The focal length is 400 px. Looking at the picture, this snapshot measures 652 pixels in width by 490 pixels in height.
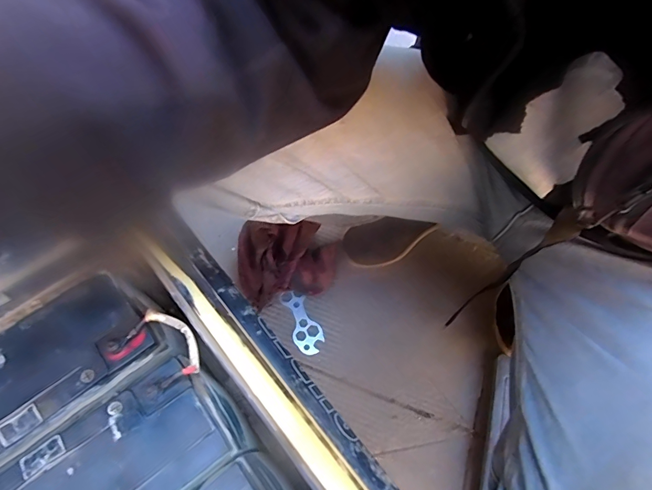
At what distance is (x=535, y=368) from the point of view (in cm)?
37.0

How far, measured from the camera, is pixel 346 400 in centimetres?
56.3

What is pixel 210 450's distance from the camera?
241 millimetres

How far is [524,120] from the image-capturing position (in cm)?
24.2

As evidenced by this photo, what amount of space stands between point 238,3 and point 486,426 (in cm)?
58.4

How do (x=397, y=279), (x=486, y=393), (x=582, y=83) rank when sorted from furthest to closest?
1. (x=397, y=279)
2. (x=486, y=393)
3. (x=582, y=83)

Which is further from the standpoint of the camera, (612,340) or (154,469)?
(612,340)

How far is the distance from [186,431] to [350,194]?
0.749ft

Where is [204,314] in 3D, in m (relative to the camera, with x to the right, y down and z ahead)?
(-0.081, 0.046, 0.265)

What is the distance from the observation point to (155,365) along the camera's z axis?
277mm

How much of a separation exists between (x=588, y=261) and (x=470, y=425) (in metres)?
0.310

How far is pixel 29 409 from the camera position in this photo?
24.3 cm

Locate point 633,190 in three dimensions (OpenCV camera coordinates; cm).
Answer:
(14.1, -2.5, 18.1)

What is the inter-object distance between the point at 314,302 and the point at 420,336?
0.171m

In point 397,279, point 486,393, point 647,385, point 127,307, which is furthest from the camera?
point 397,279

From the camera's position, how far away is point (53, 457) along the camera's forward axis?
0.765 ft

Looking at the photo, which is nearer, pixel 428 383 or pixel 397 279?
pixel 428 383

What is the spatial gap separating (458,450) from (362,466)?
34.3 cm

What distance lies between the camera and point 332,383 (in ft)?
1.872

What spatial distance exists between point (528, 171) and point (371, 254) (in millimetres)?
369

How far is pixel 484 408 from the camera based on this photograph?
0.567 m

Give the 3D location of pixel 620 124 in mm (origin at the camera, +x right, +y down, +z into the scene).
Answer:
(117, -48, 158)

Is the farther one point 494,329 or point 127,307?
point 494,329
